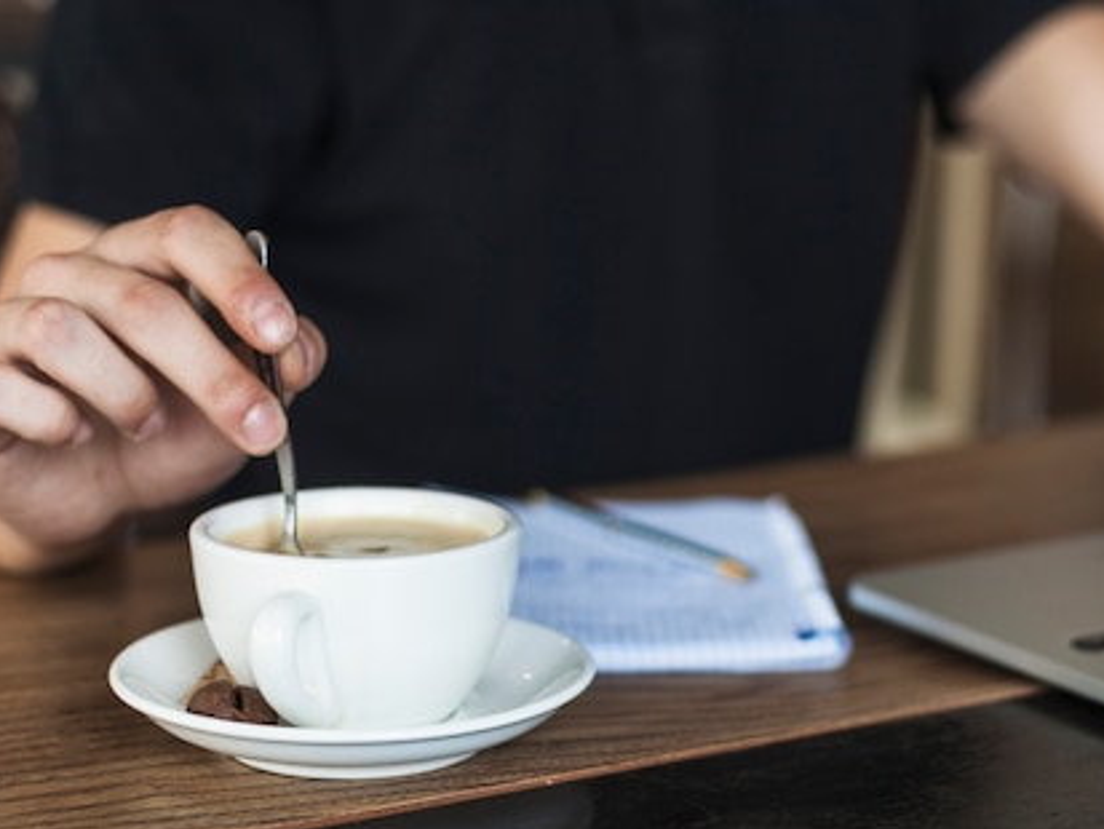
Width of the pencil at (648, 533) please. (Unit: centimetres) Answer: The pencil at (648, 533): about 0.7 centimetres.
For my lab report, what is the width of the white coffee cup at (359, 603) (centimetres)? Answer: Close to 9.3 centimetres.
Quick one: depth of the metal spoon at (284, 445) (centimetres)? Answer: The metal spoon at (284, 445) sits about 100.2 centimetres away.
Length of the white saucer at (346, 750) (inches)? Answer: Estimated 5.6 inches.
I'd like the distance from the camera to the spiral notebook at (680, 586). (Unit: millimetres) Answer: Roughly 1175 millimetres from the viewpoint.
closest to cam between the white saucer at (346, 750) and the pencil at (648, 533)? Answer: I'd say the white saucer.
